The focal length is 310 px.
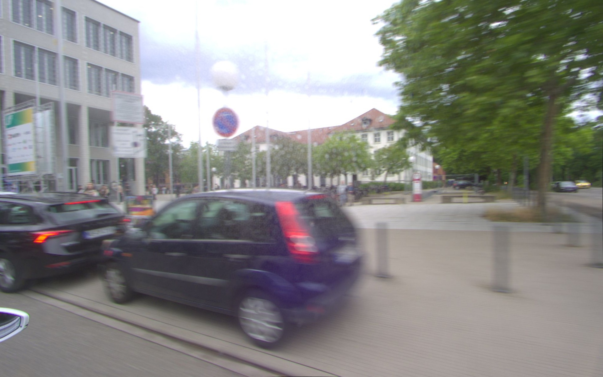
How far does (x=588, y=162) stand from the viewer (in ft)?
257

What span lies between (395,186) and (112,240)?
4603 cm

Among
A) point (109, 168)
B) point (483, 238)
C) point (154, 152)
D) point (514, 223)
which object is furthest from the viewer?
point (154, 152)

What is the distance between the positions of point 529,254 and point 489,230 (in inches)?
130

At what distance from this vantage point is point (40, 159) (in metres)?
14.4

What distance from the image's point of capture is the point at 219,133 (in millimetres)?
6173

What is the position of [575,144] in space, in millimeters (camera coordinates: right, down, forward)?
(16630, -2883, 18709)

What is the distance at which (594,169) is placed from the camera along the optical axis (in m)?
76.3

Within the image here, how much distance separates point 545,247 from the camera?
642cm

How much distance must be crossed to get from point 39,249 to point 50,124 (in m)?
14.3

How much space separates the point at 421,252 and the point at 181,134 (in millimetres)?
74880

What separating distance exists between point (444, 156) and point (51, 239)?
36.8 meters

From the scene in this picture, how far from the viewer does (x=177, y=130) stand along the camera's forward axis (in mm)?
73792

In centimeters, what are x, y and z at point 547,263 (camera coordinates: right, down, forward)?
(421, 113, 529)

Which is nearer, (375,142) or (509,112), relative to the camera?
(509,112)

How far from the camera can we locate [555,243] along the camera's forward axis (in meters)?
6.74

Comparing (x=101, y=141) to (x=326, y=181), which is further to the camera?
(x=326, y=181)

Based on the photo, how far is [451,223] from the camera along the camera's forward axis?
10694 millimetres

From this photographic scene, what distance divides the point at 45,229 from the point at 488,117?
29.8ft

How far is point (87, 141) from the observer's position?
29551 millimetres

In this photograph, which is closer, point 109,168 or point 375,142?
point 109,168

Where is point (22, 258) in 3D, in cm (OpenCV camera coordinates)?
(-416, 91, 459)

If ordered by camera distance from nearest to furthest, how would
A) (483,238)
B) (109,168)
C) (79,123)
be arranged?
1. (483,238)
2. (79,123)
3. (109,168)
